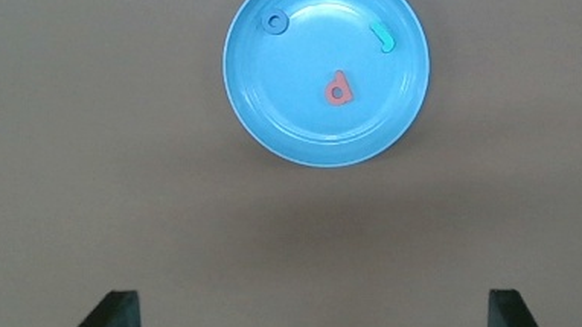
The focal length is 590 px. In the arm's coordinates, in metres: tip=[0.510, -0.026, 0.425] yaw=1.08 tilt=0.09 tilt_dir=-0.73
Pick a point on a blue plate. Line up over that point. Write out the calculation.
Blue plate: at (326, 57)
Going straight down, the gripper lands at: (353, 65)
Gap right in the image ≈ -0.025 m
Gap up in the image ≈ 0.009 m
Image right, in the arm's axes = (cos(yaw), sin(yaw)) = (cos(1.08), sin(1.08)) = (0.471, 0.882)
Image up, in the arm's axes = (-sin(yaw), cos(yaw)) = (-0.882, 0.471)
Move = gap right × image right + gap up × image up = -0.025 × (0.471, 0.882) + 0.009 × (-0.882, 0.471) = (-0.020, -0.018) m
Goal = tip + move = (0.510, -0.026) + (-0.020, -0.018) = (0.490, -0.044) m
Length of the move = √((-0.020)² + (-0.018)²) = 0.027 m
Lined up to begin with (within 0.02 m)? 0.027 ≥ 0.02, so no
